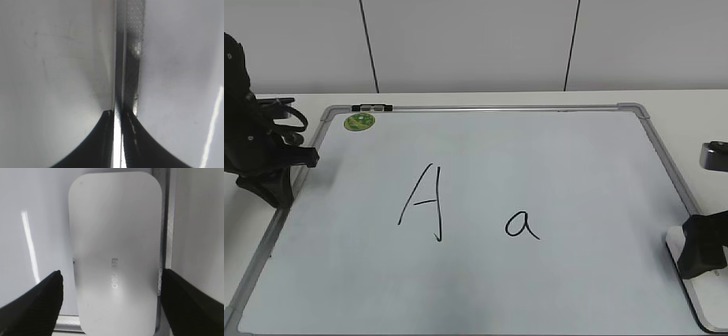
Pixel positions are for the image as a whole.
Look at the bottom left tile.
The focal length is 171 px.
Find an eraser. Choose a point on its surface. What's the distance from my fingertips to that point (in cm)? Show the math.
Where the fingertips would meet: pixel (111, 281), depth ≈ 12.1 cm
Eraser: pixel (115, 248), depth ≈ 11.8 cm
Forward = object depth - fingertip depth = 11.8 - 12.1 = -0.3 cm
Right of the fingertips ≈ 0.3 cm
Down from the fingertips ≈ -2.3 cm
Distance = sqrt(forward^2 + right^2 + down^2) = sqrt((-0.3)^2 + 0.3^2 + (-2.3)^2) = 2.3 cm
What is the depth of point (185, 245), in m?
0.148
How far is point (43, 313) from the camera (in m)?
0.089
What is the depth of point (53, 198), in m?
0.143
